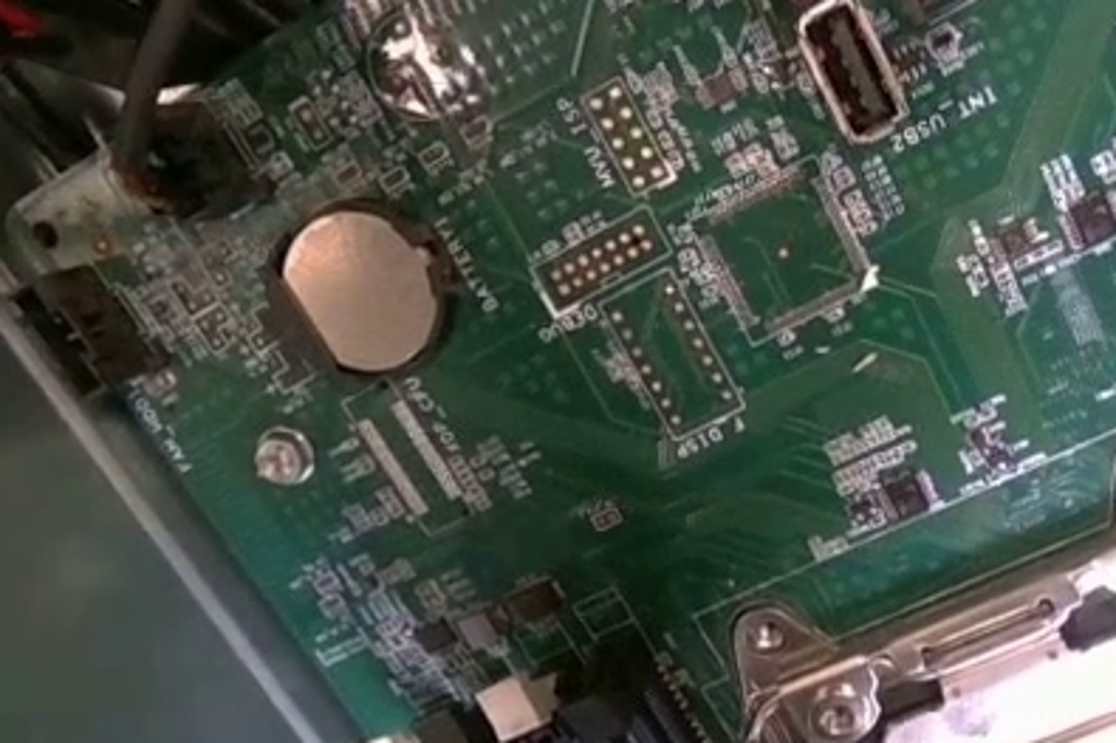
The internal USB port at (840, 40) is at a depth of 11 cm.
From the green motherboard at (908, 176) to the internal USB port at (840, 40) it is 2 cm.
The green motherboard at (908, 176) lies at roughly 13 cm from the camera.
